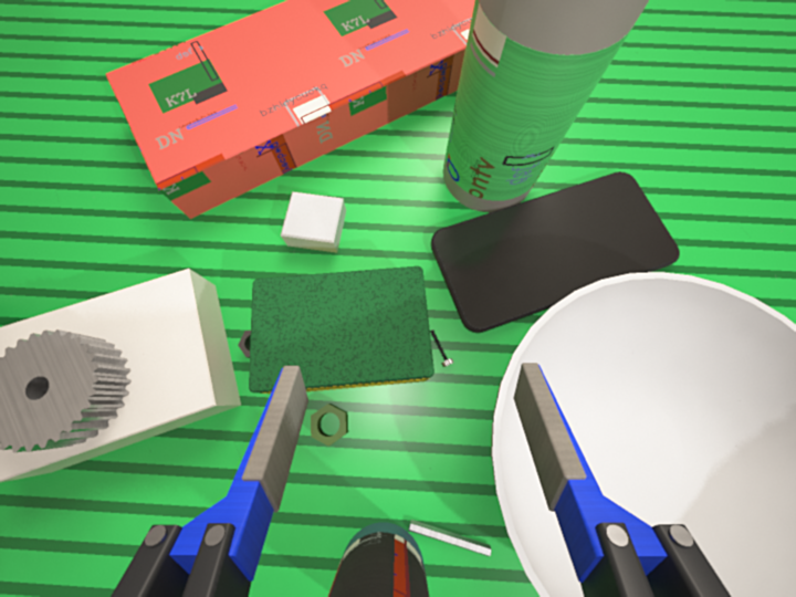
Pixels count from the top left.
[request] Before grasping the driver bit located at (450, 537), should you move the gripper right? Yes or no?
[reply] Yes
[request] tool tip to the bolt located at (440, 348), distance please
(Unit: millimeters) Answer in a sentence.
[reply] The distance separating the bolt located at (440, 348) from the fingertips is 73mm.
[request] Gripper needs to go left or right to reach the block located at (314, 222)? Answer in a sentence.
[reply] To bring the tool in line with the block located at (314, 222), nudge it left.
